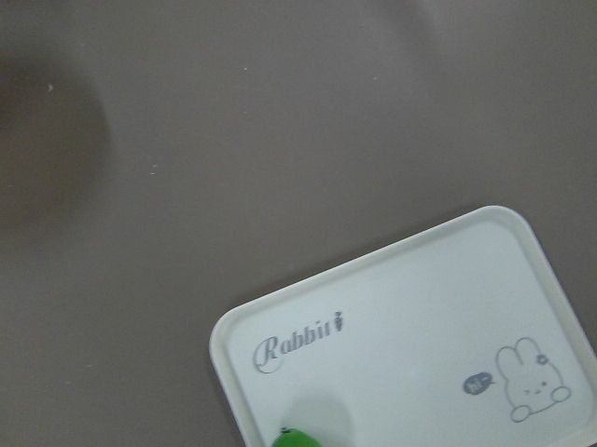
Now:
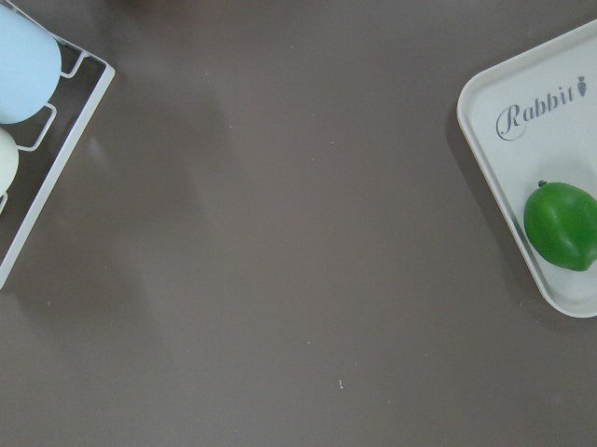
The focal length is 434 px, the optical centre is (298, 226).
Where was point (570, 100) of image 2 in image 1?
[327, 334]
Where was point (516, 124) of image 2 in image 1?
[273, 356]
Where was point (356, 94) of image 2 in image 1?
[118, 319]
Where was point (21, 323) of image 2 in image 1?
out of view
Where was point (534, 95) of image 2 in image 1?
[293, 328]
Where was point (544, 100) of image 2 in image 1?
[302, 333]
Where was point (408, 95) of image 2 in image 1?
[170, 323]
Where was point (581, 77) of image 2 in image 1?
[338, 312]
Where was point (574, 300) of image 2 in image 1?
out of view
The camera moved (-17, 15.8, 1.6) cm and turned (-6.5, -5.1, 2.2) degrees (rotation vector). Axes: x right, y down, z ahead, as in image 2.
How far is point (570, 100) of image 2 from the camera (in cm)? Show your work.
Same point in image 1: (327, 334)
Lens distortion: small
With the camera's turn undone = (327, 334) rotated by (6.5, 5.1, -2.2) degrees = (368, 282)
Parallax in x = 368 - 570 = -202 px
Pixels from centre = 368 - 298 = 70 px
Depth = (focal length * move right - pixels from centre * move ahead) / parallax = (434 * (-17) - 70 * 1.6) / (-202) = (-7378 - 112) / (-202) = -7490 / (-202) = 37.1 cm
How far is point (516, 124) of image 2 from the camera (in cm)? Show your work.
Same point in image 1: (273, 356)
Lens distortion: small
With the camera's turn undone = (273, 356) rotated by (6.5, 5.1, -2.2) degrees = (316, 304)
Parallax in x = 316 - 516 = -200 px
Pixels from centre = 316 - 298 = 18 px
Depth = (focal length * move right - pixels from centre * move ahead) / parallax = (434 * (-17) - 18 * 1.6) / (-200) = (-7378 - 28.8) / (-200) = -7406.8 / (-200) = 37.0 cm
